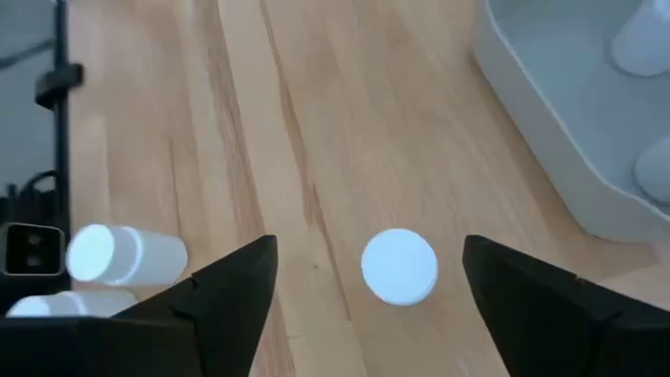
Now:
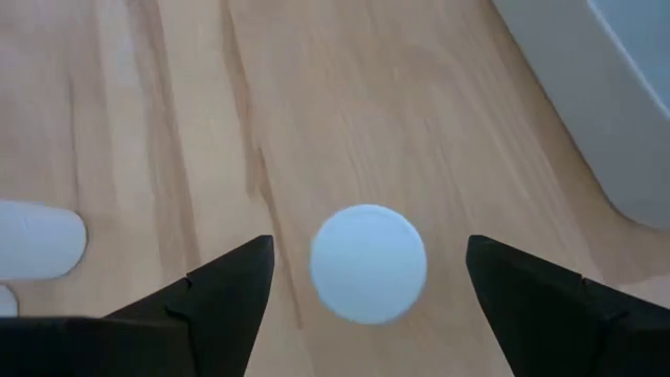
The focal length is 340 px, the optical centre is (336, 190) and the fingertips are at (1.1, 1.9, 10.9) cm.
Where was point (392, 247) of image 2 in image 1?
[414, 256]
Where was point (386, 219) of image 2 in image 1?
[411, 239]
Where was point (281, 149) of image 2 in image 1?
[330, 188]
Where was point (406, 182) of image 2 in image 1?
[424, 212]
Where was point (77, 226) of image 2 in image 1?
[181, 248]
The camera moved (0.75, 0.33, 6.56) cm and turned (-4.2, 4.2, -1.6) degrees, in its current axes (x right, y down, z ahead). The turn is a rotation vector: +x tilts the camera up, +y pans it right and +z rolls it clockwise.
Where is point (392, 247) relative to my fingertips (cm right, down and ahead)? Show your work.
Match in image 1: (414, 256)
Lens distortion: small, but the parallax is too slight for a reliable depth
Depth: about 9.8 cm
Right of the camera = (x - centre x) * depth / focal length = (392 - 336) * 9.8 / 340 = 1.6 cm
Down from the camera = (y - centre y) * depth / focal length = (247 - 190) * 9.8 / 340 = 1.6 cm
From the fingertips = (right, down, depth) - fingertips = (1.6, 1.6, 9.8) - (1.1, 1.9, 10.9) = (0.5, -0.3, -1.1) cm
If I closed now, would that point be between the fingertips? yes
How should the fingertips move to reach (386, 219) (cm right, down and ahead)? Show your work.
Match in image 1: (411, 239)
Lens distortion: small
Without the rotation = (411, 239) rotated by (4.2, -4.2, 1.6) degrees = (384, 215)
Shift in y = 215 - 219 = -4 px, too small to triangulate
Depth: about 10.0 cm
Right of the camera = (x - centre x) * depth / focal length = (386 - 336) * 10.0 / 340 = 1.5 cm
Down from the camera = (y - centre y) * depth / focal length = (219 - 190) * 10.0 / 340 = 0.9 cm
From the fingertips = (right, down, depth) - fingertips = (1.5, 0.9, 10.0) - (1.1, 1.9, 10.9) = (0.4, -1.0, -0.9) cm
If I closed now, would that point be between the fingertips? maybe
